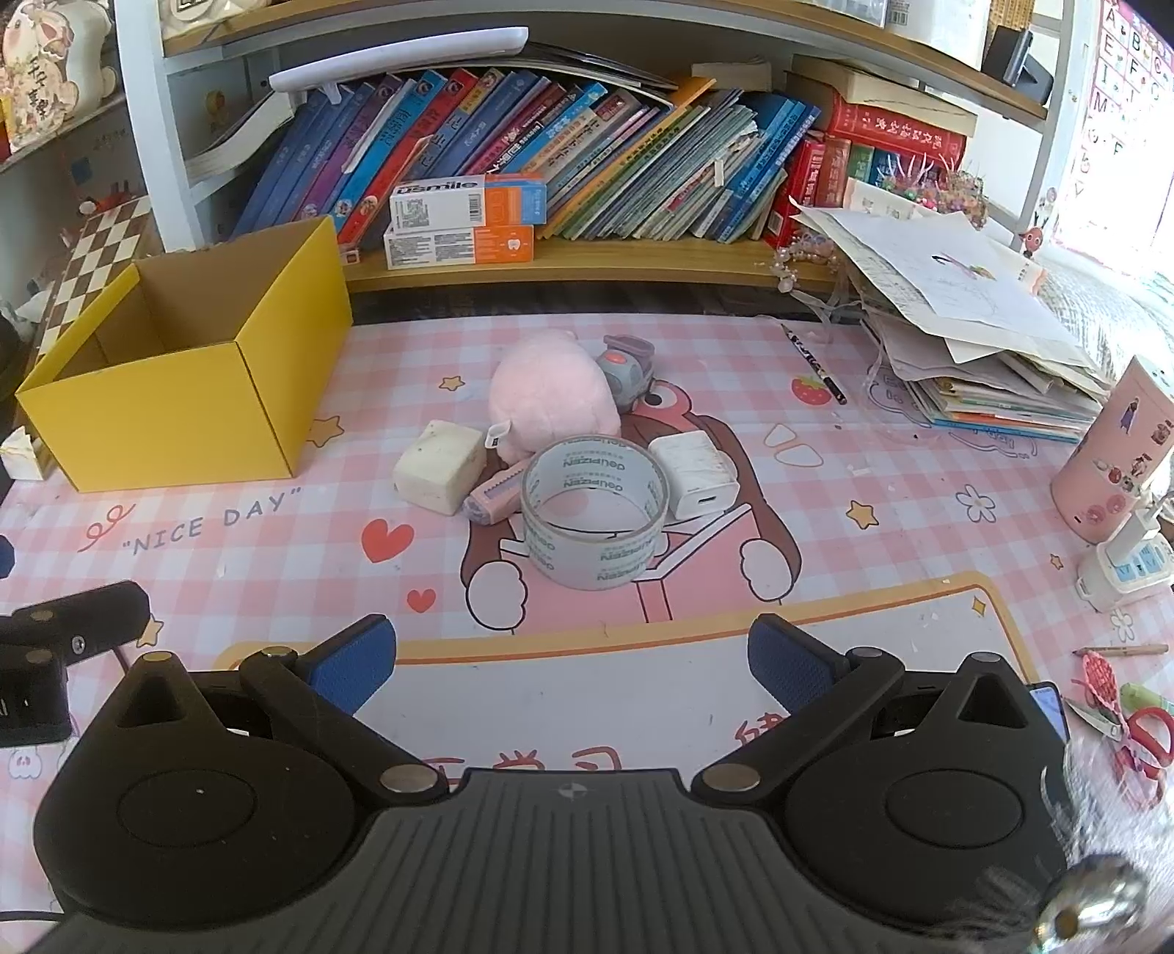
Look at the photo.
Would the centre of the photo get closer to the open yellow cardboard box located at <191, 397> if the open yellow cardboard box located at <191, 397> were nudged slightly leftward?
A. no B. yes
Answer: A.
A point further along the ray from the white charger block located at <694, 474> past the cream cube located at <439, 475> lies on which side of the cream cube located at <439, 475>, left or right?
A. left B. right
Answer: A.
